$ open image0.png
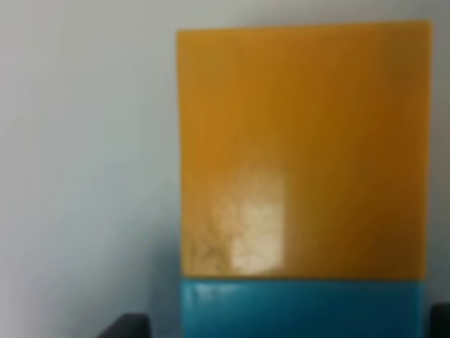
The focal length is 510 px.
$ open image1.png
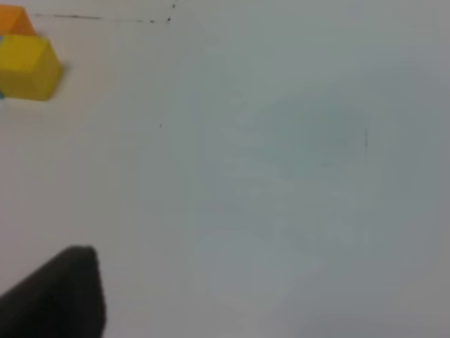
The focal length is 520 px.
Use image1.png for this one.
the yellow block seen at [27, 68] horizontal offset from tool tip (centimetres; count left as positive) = 20.6
